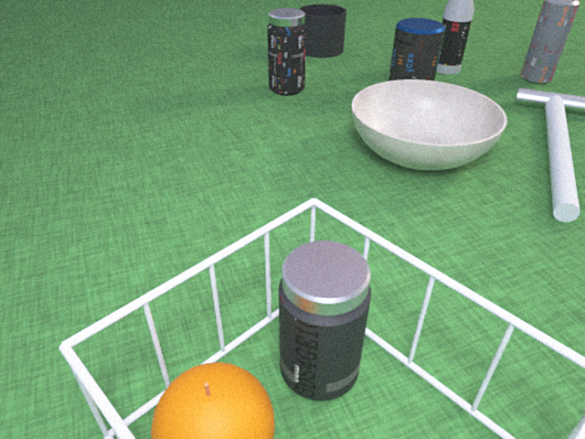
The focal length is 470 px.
How far is the can near (548, 40) from me, looking through this camera? In inches, please. Tell me briefly.
Answer: The depth is 30.2 in.
How far away from the viewer does the surface at (322, 297) sit? In inches, please. Tell me briefly.
Answer: The depth is 10.9 in.
Compare the depth of the jar near (286, 51) and the surface at (21, 40). Which is farther? Tell me briefly.
Answer: The surface at (21, 40), I'd say.
